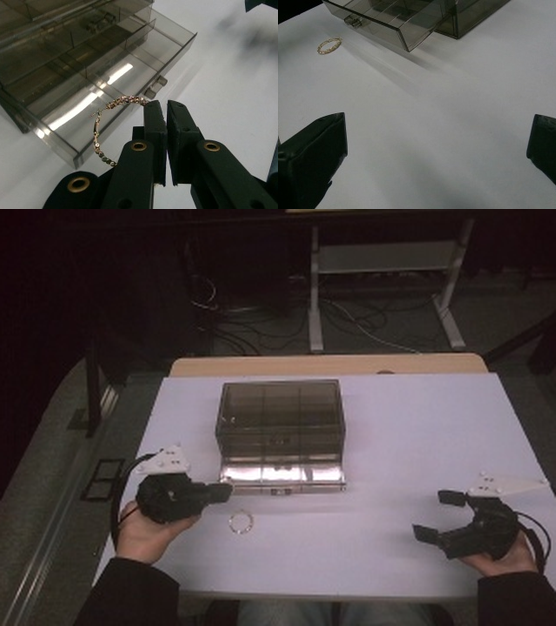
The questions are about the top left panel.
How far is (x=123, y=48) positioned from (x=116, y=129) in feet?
0.413

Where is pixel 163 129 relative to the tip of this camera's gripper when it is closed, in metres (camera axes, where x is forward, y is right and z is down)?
(-0.033, -0.004, 0.003)

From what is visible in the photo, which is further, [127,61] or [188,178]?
[127,61]

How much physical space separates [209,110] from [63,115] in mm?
193

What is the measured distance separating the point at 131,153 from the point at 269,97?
0.312 metres

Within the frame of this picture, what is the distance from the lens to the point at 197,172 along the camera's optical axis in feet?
0.232

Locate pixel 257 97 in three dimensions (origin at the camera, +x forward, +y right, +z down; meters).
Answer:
(0.291, 0.189, -0.012)

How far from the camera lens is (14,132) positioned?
0.213 m

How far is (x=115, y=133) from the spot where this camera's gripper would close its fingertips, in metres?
0.125

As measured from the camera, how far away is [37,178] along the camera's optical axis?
0.190m

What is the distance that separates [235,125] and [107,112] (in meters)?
0.175

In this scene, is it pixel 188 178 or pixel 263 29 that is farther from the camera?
pixel 263 29

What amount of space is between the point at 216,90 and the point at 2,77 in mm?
266

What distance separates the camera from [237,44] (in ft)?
1.211

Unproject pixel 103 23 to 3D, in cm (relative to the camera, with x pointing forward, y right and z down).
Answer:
(20.4, -3.8, -8.7)

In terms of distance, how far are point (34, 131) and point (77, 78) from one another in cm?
7.7

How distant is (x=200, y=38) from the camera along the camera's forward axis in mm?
365

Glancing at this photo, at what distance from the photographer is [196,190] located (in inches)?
2.84

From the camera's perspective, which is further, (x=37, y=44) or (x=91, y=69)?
(x=91, y=69)

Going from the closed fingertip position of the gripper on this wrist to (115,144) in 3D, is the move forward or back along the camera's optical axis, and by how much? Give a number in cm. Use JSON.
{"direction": "forward", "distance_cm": 10.7}

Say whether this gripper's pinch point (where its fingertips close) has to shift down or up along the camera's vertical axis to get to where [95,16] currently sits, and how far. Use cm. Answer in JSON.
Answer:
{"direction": "up", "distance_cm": 9.9}

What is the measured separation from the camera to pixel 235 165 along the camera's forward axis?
5.9cm

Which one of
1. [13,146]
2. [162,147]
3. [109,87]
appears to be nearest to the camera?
[162,147]

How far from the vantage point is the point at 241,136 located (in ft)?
0.804

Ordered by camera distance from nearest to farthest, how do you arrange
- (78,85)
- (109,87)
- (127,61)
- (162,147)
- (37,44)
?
1. (162,147)
2. (37,44)
3. (78,85)
4. (109,87)
5. (127,61)

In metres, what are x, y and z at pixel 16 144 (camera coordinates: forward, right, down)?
(0.205, -0.130, 0.043)

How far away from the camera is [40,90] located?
0.200m
